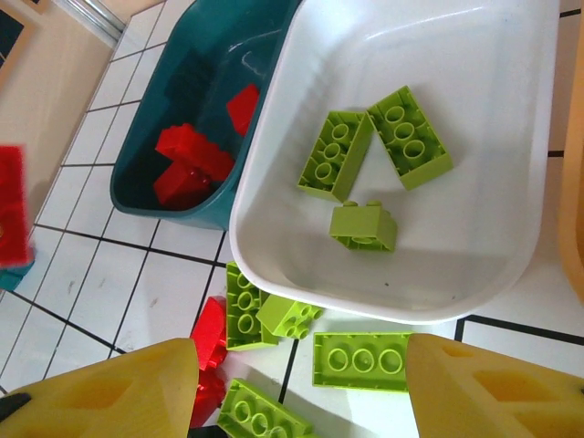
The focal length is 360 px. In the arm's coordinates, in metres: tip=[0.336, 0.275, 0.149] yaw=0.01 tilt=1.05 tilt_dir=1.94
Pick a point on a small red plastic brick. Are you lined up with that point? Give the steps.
Small red plastic brick: at (242, 105)
Spot straight below the gripper: (428, 383)
Gap right in the picture ≈ -0.107 m
Gap up in the picture ≈ 0.226 m
Picture right, in the arm's axes = (cos(yaw), sin(yaw)) = (cos(0.01), sin(0.01)) = (1.000, 0.010)
Picture up, in the arm's axes = (-sin(yaw), cos(yaw)) = (-0.010, 1.000)
Move = gap right × picture right + gap up × picture up = -0.107 × (1.000, 0.010) + 0.226 × (-0.010, 1.000) = (-0.109, 0.225) m
Target = tip + move = (0.336, 0.275) + (-0.109, 0.225) = (0.227, 0.500) m
Length of the move = √((-0.109)² + 0.225²) = 0.250 m
Lined up (within 0.02 m)? 0.250 ≥ 0.02, so no
